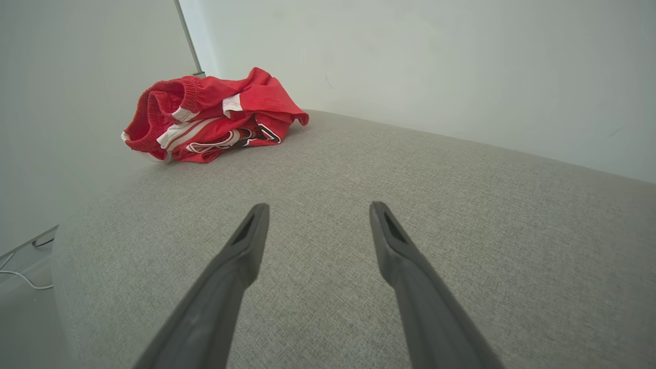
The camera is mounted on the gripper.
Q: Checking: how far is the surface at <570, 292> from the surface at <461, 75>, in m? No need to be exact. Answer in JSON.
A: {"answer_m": 0.43}
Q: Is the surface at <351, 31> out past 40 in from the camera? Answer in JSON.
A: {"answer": false}
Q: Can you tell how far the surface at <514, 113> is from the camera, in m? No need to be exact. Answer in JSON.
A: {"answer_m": 0.42}
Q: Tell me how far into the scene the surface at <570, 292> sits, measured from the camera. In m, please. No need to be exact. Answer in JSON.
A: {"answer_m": 0.15}
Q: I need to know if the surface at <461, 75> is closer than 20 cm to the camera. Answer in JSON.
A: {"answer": false}
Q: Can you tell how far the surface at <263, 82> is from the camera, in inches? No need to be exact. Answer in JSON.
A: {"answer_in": 15}
